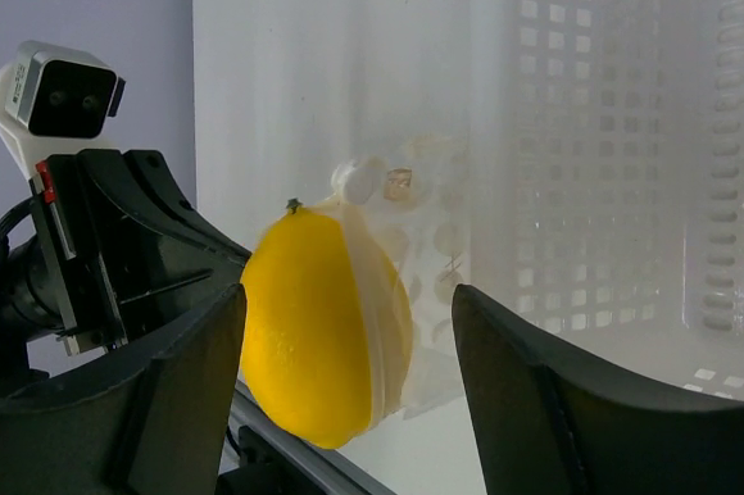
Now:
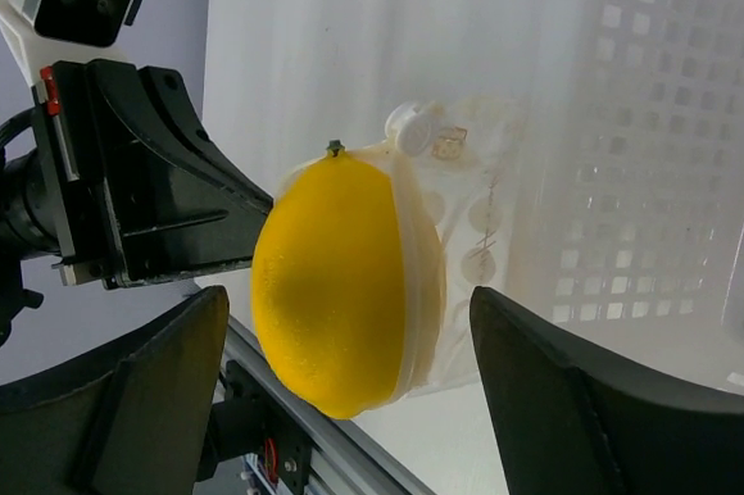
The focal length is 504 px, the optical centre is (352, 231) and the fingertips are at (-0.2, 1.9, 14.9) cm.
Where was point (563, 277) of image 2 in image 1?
[523, 295]
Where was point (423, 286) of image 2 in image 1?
[380, 318]
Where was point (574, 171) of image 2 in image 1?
[516, 198]
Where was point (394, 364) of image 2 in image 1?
[366, 390]
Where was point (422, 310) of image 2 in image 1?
[382, 340]
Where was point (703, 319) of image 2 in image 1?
[666, 322]
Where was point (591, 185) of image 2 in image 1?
[536, 209]
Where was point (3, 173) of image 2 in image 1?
[7, 261]
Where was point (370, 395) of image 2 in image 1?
[351, 420]
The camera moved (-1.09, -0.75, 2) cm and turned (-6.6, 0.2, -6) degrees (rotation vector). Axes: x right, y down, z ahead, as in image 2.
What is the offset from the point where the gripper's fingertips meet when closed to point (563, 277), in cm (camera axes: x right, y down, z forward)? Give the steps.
Same point in image 1: (523, 295)
Lens distortion: small
Without the rotation = (523, 295) rotated by (6.6, -0.2, 6) degrees = (515, 254)
Disparity in x = 515 − 563 = -48 px
Pixels from centre = 515 − 352 = 163 px
Depth = (focal length × move right − pixels from centre × move ahead) / disparity = (504 × (-1.09) − 163 × 2) / (-48) = (-549.36 − 326) / (-48) = -875.36 / (-48) = 18.2 cm
Right of the camera = (x − centre x) × depth / focal length = (563 − 352) × 18.2 / 504 = 7.6 cm
Down from the camera = (y − centre y) × depth / focal length = (277 − 231) × 18.2 / 504 = 1.7 cm
From the fingertips = (right, down, depth) − fingertips = (7.6, 1.7, 18.2) − (-0.2, 1.9, 14.9) = (7.8, -0.2, 3.3) cm
Between the fingers? no
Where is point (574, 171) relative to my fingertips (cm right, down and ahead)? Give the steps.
Same point in image 1: (516, 198)
Lens distortion: small
Without the rotation = (516, 198) rotated by (6.6, -0.2, 6) degrees = (522, 157)
Disparity in x = 522 − 574 = -52 px
Pixels from centre = 522 − 352 = 170 px
Depth = (focal length × move right − pixels from centre × move ahead) / disparity = (504 × (-1.09) − 170 × 2) / (-52) = (-549.36 − 340) / (-52) = -889.36 / (-52) = 17.1 cm
Right of the camera = (x − centre x) × depth / focal length = (574 − 352) × 17.1 / 504 = 7.5 cm
Down from the camera = (y − centre y) × depth / focal length = (171 − 231) × 17.1 / 504 = -2.0 cm
From the fingertips = (right, down, depth) − fingertips = (7.5, -2.0, 17.1) − (-0.2, 1.9, 14.9) = (7.7, -3.9, 2.2) cm
Between the fingers? no
